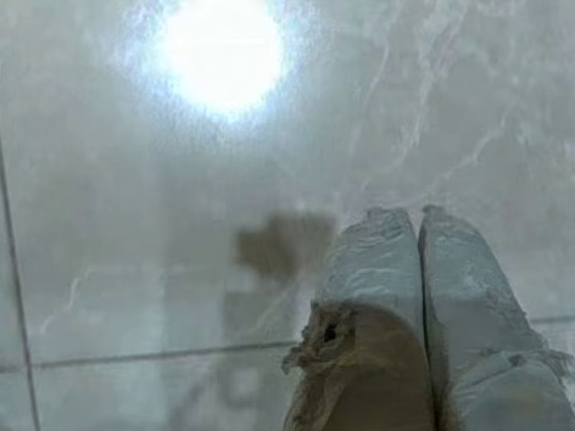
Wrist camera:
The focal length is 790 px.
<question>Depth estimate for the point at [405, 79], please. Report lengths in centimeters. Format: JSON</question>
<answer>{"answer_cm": 58.8}</answer>
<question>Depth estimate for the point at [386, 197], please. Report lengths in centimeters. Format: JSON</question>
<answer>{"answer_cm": 59.9}</answer>
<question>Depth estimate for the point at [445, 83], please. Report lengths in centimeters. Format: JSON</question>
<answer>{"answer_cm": 59.0}</answer>
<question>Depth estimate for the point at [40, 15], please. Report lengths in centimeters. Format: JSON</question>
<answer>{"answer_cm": 57.2}</answer>
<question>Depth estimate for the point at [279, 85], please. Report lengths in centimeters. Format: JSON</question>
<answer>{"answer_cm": 58.4}</answer>
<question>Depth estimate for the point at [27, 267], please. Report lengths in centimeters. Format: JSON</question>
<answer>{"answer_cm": 59.1}</answer>
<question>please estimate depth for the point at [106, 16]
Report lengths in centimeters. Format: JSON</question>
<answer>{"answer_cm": 57.4}</answer>
